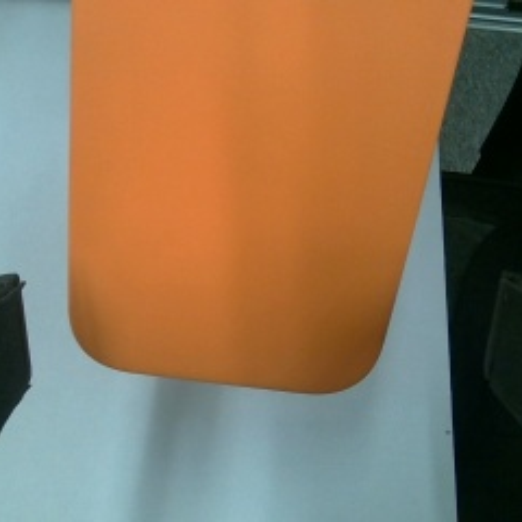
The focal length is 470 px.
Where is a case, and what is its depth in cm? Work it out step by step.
Location: (235, 205)
Endpoints: (70, 196), (420, 196)
Apparent size = 420 - 70 = 350 px
True size ~ 7.0 cm
Distance = focal length * true size / apparent size = 470 * 7.0 / 350 = 9.4 cm
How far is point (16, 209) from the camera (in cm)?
19.6
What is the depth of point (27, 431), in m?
0.164
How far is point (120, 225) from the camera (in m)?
0.097
